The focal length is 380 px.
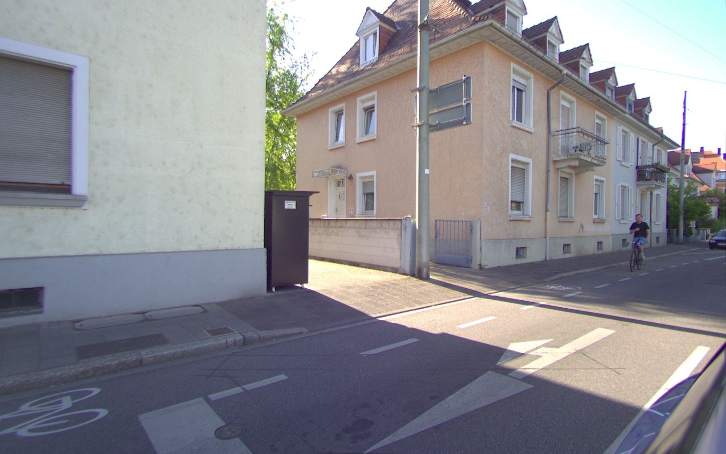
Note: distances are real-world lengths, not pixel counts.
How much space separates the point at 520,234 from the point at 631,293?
546 centimetres

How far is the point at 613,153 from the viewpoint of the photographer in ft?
66.0

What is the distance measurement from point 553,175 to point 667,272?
5139 millimetres

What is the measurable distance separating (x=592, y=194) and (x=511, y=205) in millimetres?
7805

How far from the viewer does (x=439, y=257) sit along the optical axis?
42.4 ft

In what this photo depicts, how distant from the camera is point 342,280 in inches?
339

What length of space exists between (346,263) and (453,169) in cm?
488

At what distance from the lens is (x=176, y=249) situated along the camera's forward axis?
624cm

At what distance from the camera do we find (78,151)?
5354mm

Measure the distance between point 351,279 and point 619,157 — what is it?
19.6 m

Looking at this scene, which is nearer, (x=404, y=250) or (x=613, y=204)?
(x=404, y=250)

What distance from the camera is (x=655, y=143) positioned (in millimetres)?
25434

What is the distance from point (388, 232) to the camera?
1056 cm

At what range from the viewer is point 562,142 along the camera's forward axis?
15807 mm

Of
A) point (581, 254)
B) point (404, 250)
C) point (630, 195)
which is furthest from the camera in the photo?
point (630, 195)

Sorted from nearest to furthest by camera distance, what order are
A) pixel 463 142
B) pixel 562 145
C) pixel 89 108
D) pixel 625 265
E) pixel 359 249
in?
pixel 89 108
pixel 359 249
pixel 463 142
pixel 625 265
pixel 562 145

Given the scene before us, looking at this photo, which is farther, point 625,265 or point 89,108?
point 625,265

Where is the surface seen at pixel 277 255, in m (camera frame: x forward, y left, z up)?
(7.39, 1.59, -0.62)

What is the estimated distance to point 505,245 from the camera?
12960 mm

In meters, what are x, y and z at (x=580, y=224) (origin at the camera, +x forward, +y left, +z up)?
(17.30, -10.24, -0.09)

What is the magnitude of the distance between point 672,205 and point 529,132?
26690 mm

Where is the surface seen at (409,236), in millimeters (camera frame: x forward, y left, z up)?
(9906, -1360, -349)

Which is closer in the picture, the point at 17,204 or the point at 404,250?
the point at 17,204
